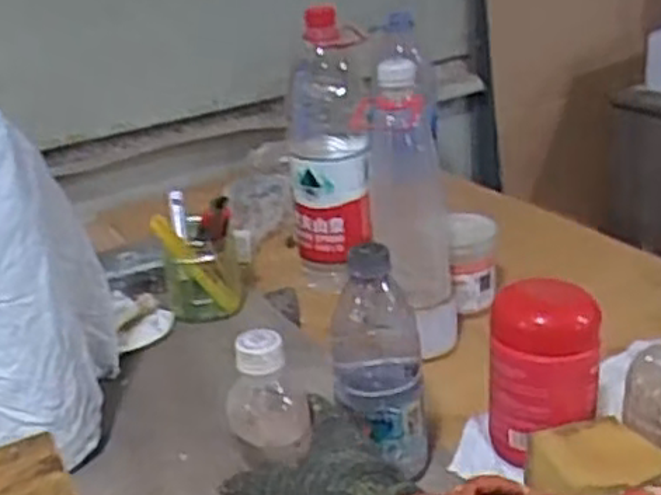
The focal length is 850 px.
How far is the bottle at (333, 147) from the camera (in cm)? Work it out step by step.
Edge pixels: (324, 3), (335, 289)
Physical size ≈ 31.4 cm
Size in the image = √((335 − 324)² + (289 − 3)²) = 286 px
Depth = focal length × physical size ÷ size in the image = 850 × 31.4 ÷ 286 = 93.3 cm
